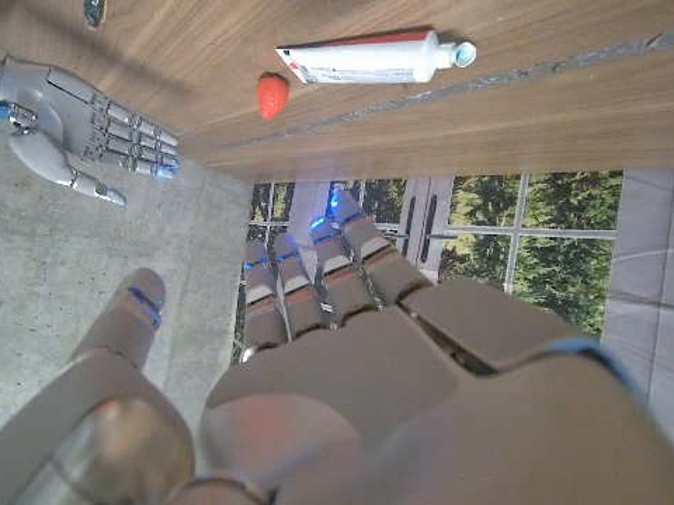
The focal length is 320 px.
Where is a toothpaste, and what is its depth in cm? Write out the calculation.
Pixel: (371, 61)
Edge pixels: (292, 71), (475, 49)
Size in pixels = sqrt((475 - 292)^2 + (71 - 49)^2) = 184 px
True size ≈ 18.5 cm
Depth = focal length * true size / size in pixels = 320 * 18.5 / 184 = 32.2 cm
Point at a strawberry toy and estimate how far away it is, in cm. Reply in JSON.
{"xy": [268, 96], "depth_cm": 39.8}
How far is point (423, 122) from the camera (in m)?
0.43
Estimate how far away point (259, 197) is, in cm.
108.5
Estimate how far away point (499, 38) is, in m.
0.27
